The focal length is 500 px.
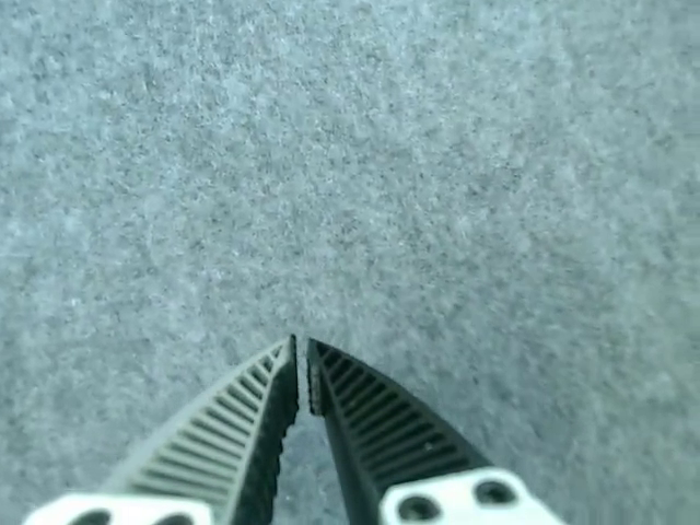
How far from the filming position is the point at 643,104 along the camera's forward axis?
0.146 m

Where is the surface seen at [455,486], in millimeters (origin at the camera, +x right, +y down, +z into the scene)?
(17, 33, 72)

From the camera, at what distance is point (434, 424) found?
0.090 m

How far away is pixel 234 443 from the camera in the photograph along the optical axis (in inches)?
3.43

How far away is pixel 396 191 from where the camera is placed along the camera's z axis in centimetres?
14.1

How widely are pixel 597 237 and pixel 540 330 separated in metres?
0.032

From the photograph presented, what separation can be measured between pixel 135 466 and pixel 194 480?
0.011 meters

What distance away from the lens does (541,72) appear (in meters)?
0.142

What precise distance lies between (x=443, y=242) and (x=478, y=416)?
0.053m

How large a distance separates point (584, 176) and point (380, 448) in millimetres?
105

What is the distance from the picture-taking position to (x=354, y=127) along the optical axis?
13.9cm

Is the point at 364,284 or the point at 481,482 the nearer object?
the point at 481,482

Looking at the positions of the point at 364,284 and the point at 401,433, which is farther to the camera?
the point at 364,284

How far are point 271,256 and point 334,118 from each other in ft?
0.138

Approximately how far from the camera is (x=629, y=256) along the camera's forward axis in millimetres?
149

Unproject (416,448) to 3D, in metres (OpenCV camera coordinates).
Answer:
(0.013, 0.032, 0.085)

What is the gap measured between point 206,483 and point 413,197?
3.64 inches

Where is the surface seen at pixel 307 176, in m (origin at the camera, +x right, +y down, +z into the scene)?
(-0.009, -0.023, 0.138)

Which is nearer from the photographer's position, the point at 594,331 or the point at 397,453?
the point at 397,453

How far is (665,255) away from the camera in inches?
5.89

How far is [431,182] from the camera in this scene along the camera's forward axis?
14.2 centimetres
